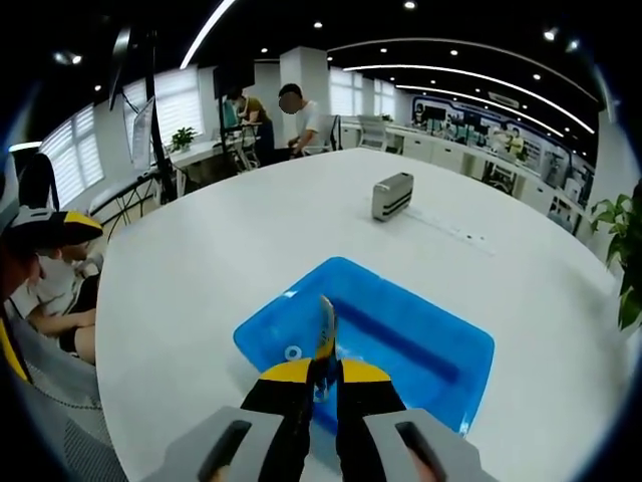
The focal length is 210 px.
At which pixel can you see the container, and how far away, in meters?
[421, 351], 0.165 meters

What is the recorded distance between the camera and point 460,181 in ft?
2.016

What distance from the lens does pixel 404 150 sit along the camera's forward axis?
7.049 ft

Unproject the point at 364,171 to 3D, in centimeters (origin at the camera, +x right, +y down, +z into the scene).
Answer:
(12.8, -26.3, 62.3)

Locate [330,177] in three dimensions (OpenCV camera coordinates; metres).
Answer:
(0.018, -0.218, 0.570)

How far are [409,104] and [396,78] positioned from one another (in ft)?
3.431

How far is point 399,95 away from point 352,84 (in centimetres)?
173.8

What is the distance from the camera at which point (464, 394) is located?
0.105 m

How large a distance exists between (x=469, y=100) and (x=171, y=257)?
6.257 m

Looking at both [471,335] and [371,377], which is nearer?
[371,377]

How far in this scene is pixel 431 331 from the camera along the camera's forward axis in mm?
156

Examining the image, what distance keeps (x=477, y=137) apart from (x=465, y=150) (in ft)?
7.914

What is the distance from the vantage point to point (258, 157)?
196.3 cm

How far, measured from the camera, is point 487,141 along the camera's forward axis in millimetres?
2867

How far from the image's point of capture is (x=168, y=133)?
2.588m

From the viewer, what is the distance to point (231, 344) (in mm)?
182

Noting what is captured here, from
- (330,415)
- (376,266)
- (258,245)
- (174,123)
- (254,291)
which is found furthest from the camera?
(174,123)

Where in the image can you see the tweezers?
(326,325)

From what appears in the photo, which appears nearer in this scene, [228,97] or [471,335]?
[471,335]
